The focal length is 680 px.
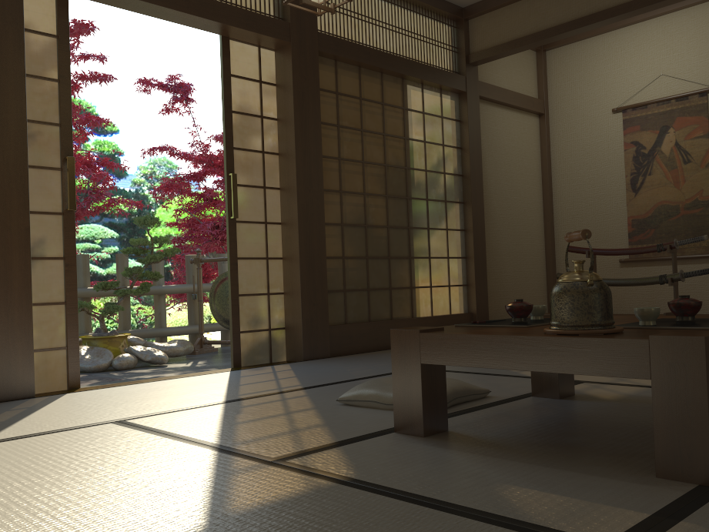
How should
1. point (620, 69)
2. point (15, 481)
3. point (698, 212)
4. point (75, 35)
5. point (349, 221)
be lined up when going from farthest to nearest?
1. point (620, 69)
2. point (698, 212)
3. point (75, 35)
4. point (349, 221)
5. point (15, 481)

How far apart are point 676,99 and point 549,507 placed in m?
5.77

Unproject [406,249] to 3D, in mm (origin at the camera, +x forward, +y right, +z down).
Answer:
(5662, 427, -134)

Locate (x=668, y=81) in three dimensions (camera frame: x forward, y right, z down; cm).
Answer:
(634, 289, -170)

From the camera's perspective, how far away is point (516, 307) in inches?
95.7

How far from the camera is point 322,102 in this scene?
508cm

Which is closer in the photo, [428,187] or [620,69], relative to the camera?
[428,187]

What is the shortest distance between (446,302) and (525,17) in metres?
2.53

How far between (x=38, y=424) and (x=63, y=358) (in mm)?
1139

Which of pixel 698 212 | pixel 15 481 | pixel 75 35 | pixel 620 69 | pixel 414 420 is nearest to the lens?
pixel 15 481

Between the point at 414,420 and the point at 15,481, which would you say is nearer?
the point at 15,481

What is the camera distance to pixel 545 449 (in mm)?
2007

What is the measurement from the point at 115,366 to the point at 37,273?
1956 millimetres

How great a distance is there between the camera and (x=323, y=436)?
228cm

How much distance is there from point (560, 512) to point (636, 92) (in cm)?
598

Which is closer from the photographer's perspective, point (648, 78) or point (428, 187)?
point (428, 187)

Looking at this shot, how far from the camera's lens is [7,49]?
3.45 metres

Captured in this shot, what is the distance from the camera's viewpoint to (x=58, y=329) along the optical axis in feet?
12.3

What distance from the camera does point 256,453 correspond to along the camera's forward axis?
209cm

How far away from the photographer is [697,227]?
20.2ft

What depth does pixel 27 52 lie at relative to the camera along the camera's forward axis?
3716mm

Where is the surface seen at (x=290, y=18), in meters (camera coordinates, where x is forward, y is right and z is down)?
(4.78, -0.45, -1.73)

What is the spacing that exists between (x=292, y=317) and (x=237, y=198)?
3.00 ft
